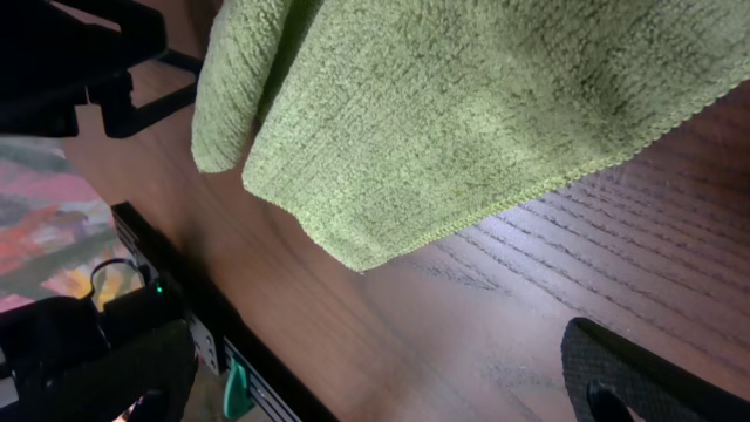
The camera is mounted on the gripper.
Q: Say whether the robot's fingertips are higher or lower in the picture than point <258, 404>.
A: higher
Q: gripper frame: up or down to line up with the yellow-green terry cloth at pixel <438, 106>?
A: up
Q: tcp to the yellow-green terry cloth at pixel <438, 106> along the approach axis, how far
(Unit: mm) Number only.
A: 58
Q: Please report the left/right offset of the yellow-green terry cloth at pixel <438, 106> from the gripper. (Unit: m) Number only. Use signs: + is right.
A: 0.022
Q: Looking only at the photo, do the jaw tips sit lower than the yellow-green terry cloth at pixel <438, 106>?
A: yes
